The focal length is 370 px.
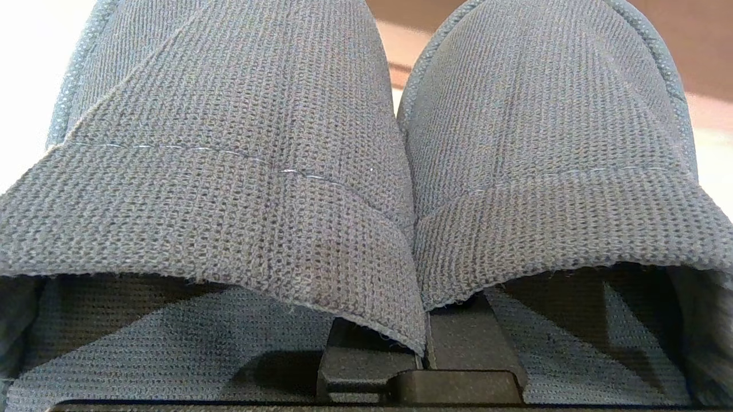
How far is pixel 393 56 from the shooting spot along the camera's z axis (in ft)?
1.971

